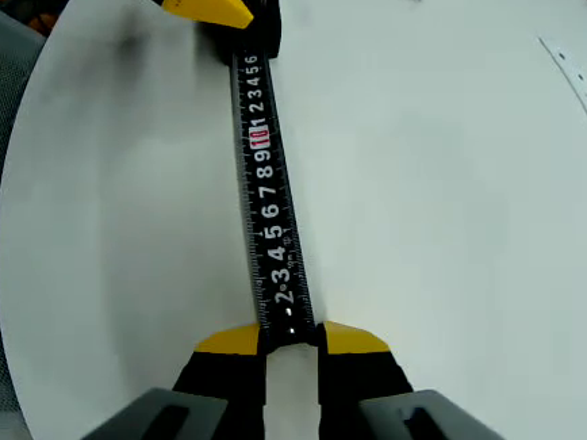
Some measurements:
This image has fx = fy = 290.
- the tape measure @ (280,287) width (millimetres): 23
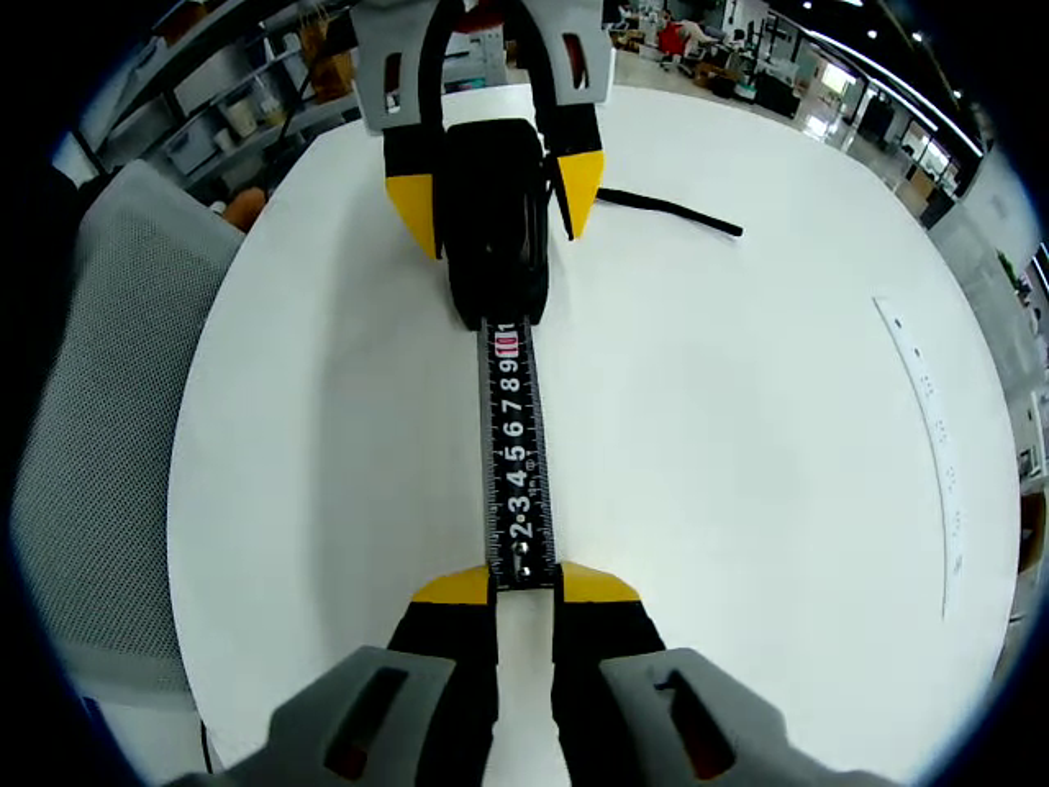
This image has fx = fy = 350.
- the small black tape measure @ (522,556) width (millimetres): 23
